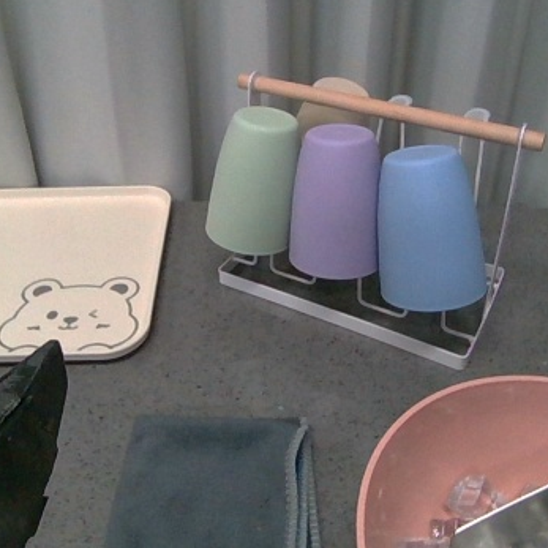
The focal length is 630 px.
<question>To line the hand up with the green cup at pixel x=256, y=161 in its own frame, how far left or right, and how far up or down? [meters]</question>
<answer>0.012 m to the left, 0.139 m down</answer>
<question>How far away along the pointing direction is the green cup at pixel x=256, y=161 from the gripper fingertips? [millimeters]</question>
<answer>368 mm</answer>
